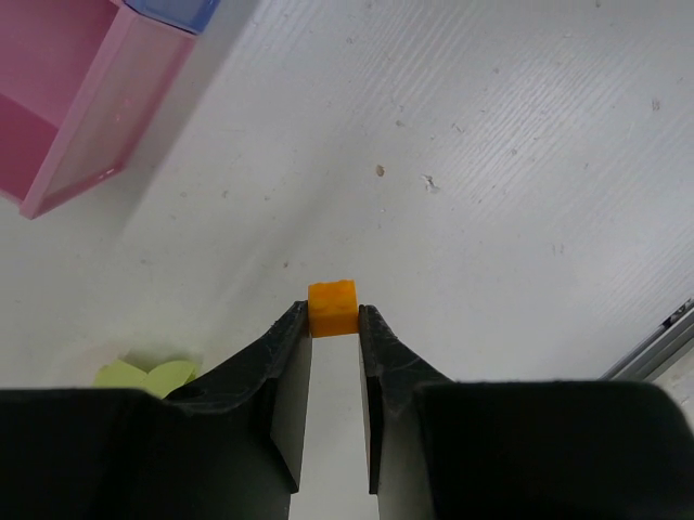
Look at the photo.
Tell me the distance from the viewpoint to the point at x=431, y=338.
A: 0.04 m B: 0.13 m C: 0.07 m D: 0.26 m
D
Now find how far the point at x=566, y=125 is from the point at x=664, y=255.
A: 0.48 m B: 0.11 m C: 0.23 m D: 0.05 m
B
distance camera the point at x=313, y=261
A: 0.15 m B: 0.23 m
B
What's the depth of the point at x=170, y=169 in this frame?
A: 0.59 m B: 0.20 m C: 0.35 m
B
